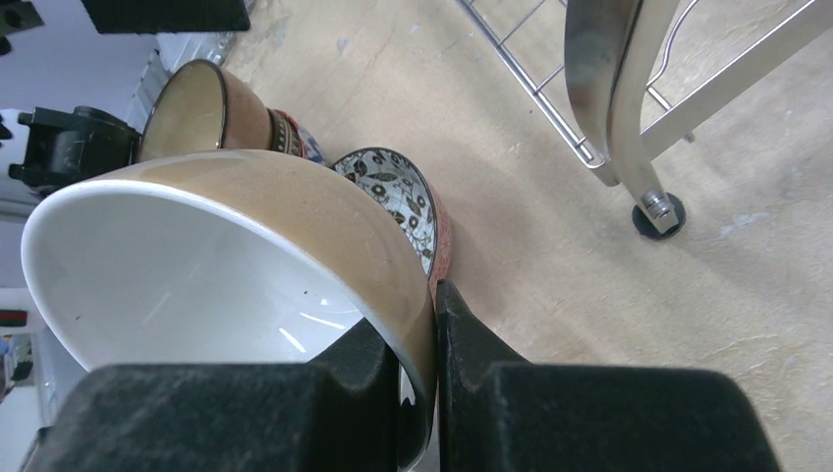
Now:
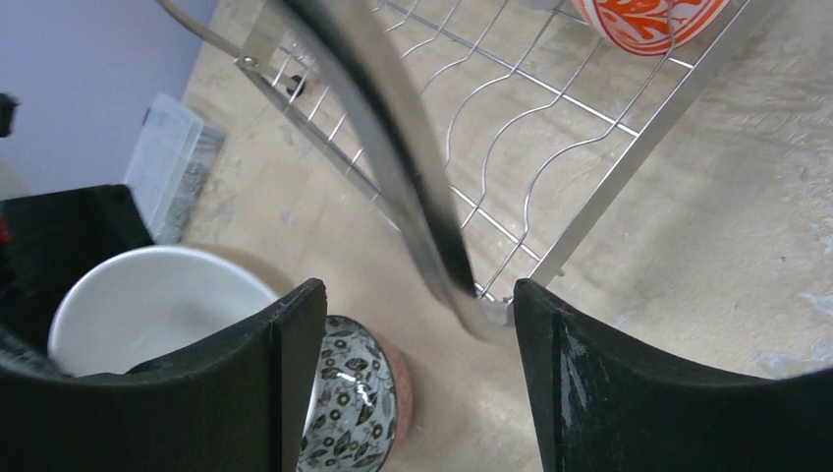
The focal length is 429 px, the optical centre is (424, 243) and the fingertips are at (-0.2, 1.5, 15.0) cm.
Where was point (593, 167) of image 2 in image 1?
[768, 17]
